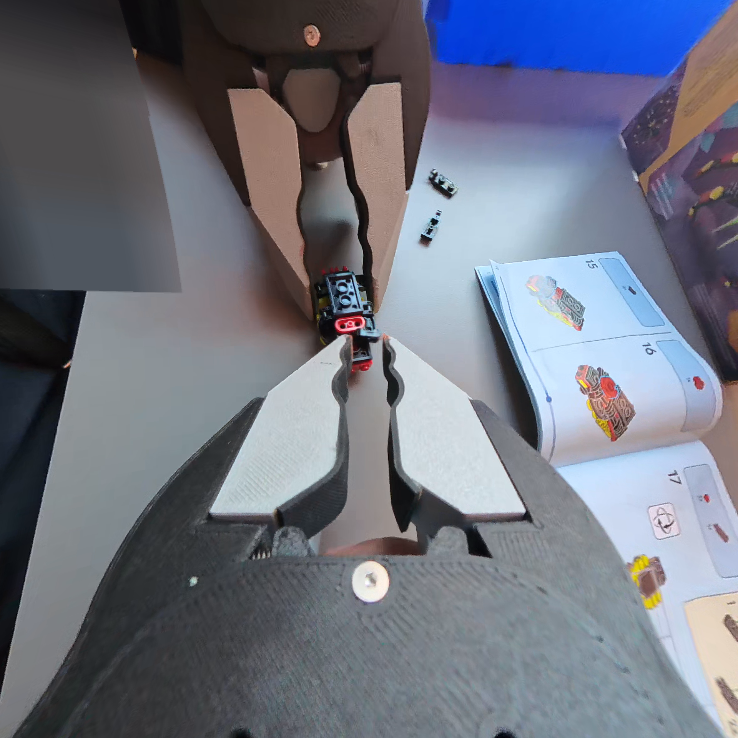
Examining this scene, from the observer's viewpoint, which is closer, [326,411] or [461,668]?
[461,668]

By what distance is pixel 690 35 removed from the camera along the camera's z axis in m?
0.230

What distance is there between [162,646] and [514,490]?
0.220ft

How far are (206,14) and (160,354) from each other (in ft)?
0.480

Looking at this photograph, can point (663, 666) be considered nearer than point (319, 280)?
Yes

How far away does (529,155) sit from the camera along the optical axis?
230mm

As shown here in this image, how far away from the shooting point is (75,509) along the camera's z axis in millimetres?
150

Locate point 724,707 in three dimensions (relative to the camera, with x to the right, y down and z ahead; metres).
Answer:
(0.166, 0.158, 0.145)

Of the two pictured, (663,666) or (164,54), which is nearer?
(663,666)

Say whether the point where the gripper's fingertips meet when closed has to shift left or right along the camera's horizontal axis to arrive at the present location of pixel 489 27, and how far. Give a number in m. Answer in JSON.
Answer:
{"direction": "right", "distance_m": 0.088}

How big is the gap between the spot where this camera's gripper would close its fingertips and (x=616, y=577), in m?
0.119

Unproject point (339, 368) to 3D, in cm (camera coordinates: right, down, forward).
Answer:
(-1.1, 0.0, 10.9)

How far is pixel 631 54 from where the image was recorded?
242 mm

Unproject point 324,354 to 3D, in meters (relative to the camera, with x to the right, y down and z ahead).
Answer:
(-0.017, -0.005, 0.117)

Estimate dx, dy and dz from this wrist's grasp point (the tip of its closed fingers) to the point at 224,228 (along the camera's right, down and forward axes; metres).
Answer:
(-0.091, -0.076, 0.044)

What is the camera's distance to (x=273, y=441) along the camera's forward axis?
0.080 meters

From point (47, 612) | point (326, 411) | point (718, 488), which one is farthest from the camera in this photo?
point (718, 488)

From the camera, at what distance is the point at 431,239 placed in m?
0.200

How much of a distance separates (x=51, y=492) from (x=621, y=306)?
324mm

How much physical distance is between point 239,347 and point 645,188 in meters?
0.302

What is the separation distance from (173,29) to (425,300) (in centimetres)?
25.6

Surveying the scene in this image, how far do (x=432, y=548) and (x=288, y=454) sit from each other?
0.039 metres

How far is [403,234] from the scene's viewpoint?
0.672 feet

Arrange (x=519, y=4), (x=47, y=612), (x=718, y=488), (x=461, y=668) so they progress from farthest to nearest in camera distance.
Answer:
(x=519, y=4), (x=718, y=488), (x=47, y=612), (x=461, y=668)

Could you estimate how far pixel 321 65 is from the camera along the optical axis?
130 millimetres

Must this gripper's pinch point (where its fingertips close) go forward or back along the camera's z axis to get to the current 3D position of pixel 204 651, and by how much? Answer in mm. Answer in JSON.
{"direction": "back", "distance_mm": 110}

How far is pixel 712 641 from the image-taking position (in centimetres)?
15.1
